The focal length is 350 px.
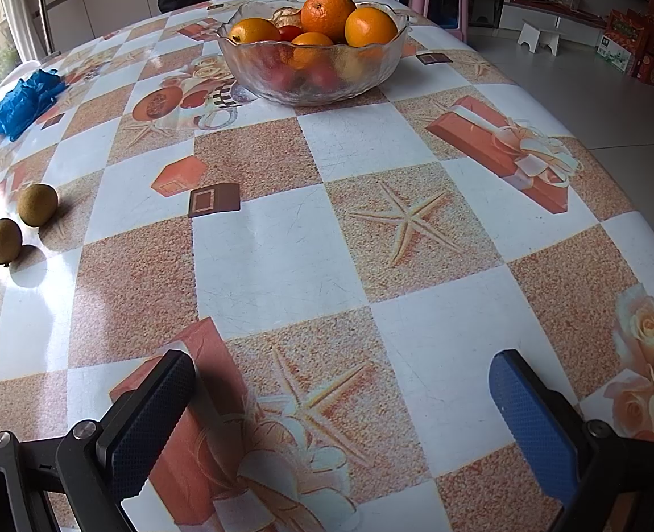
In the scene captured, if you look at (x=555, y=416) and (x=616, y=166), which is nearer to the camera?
(x=555, y=416)

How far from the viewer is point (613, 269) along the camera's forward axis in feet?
0.404

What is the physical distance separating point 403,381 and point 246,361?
5.4 cm

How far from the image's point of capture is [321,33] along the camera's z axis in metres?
0.195

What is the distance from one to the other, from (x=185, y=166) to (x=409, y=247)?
0.127m

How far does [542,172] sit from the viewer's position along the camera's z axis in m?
0.159

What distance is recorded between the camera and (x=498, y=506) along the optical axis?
0.083 meters

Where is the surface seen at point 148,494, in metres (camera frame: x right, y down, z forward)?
(-0.061, 0.077, 0.088)

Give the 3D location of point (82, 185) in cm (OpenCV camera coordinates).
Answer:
(-15.5, -4.9, 17.7)

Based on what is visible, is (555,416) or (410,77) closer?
(555,416)

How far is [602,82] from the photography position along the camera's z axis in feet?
4.819

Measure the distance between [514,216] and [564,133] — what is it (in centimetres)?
10.0

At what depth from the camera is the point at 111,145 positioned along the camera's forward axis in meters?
0.198

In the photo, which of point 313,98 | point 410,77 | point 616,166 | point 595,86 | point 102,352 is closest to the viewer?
point 102,352

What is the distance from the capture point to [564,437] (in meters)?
0.059

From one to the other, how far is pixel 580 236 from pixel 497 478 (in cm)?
11.6

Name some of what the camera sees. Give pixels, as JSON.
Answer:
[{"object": "glass bowl", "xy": [313, 81]}]

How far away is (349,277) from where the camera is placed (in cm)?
13.4
